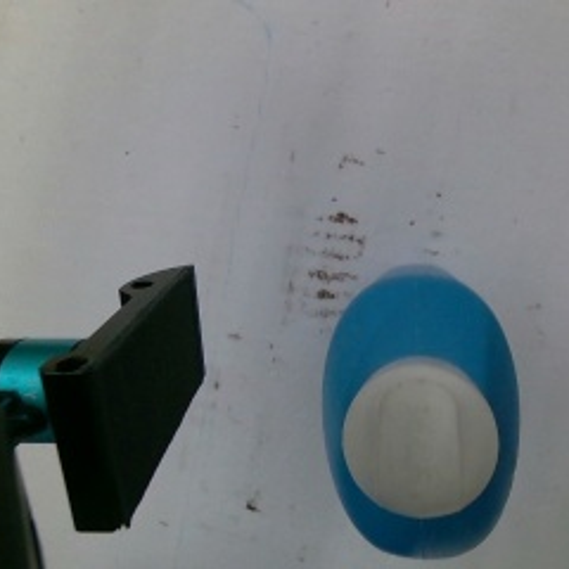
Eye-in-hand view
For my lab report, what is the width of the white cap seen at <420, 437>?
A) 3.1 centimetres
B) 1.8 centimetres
A
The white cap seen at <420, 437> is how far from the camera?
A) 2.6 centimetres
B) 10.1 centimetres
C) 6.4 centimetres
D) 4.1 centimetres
B
